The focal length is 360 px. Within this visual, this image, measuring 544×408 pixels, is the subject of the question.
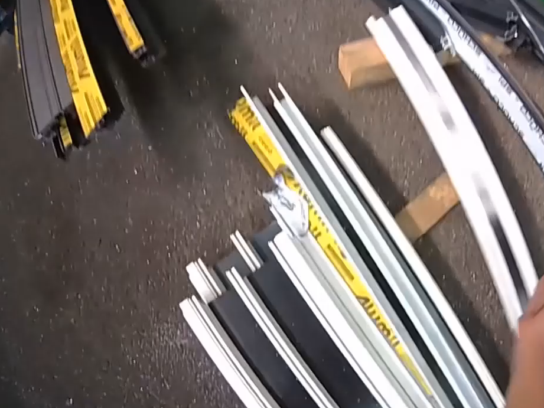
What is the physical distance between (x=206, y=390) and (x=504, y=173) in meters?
0.906

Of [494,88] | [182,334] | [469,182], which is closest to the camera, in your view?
[469,182]

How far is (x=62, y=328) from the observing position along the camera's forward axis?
2.817ft

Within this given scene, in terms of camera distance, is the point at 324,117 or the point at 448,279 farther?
the point at 324,117

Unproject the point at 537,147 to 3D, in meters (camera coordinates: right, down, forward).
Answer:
(0.574, -0.141, 0.638)

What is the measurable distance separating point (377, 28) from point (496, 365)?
844 mm

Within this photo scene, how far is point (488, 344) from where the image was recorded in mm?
703

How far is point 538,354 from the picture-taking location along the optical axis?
0.382 metres

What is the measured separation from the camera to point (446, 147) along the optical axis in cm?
63.2

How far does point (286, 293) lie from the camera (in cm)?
69.9

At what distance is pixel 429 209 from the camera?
761 millimetres

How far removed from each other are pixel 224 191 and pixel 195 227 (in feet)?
0.351

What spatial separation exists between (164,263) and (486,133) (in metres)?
0.866

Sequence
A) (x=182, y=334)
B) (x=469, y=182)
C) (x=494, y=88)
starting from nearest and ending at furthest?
(x=469, y=182) → (x=494, y=88) → (x=182, y=334)

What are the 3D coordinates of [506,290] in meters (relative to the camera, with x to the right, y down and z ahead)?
(0.452, 0.163, 0.584)

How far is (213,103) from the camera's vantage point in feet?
2.968

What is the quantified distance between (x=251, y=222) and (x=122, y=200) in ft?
1.161

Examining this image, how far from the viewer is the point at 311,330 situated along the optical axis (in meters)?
0.674

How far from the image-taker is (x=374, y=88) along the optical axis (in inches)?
33.12

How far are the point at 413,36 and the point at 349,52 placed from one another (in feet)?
0.548

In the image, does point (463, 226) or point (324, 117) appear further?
point (324, 117)

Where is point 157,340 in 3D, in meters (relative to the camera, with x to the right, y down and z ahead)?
(-0.289, 0.323, 0.815)
